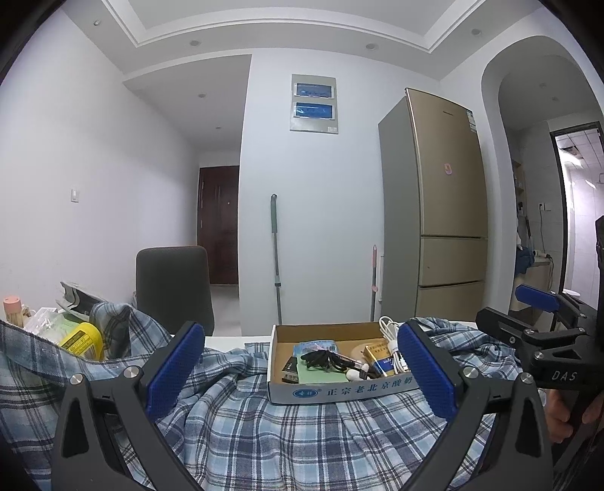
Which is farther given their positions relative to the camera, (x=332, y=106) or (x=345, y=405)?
(x=332, y=106)

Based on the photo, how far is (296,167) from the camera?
1.42 meters

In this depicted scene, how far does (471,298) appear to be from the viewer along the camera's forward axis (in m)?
1.07

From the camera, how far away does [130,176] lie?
177.6cm

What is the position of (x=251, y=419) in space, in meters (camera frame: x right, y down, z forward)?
(-0.062, 0.201, 0.228)

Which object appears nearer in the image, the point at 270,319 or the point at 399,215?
the point at 399,215

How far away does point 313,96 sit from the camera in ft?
4.50

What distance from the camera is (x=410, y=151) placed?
104.2 centimetres

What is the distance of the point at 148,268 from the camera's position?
846 mm

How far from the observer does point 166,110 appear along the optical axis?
6.730 feet

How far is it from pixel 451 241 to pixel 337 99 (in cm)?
122.6

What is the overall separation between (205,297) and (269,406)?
3.014 ft

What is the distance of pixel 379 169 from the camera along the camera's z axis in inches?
57.62

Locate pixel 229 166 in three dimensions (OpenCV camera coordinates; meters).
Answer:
(-1.310, -1.607, 3.859)

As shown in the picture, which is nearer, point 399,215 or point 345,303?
point 399,215

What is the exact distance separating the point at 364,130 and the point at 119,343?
1709 mm

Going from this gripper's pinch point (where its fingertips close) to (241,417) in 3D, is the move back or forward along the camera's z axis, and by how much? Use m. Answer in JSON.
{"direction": "forward", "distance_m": 0.099}

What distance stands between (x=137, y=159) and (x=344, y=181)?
2.13m

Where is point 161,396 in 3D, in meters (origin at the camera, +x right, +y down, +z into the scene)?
(-0.054, 0.054, 0.064)

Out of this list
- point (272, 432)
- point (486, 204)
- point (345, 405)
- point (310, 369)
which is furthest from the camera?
point (486, 204)

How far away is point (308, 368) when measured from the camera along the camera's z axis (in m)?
0.31

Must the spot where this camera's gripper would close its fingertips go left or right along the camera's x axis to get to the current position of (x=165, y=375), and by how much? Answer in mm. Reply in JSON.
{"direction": "left", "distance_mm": 54}

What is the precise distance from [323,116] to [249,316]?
145.3cm

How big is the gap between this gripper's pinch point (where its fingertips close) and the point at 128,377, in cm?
9.7

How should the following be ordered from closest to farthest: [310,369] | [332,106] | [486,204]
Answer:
[310,369] → [486,204] → [332,106]

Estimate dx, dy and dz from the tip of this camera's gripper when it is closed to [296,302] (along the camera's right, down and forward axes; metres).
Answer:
(-0.037, 0.277, 1.360)

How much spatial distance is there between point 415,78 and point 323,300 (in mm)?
2046
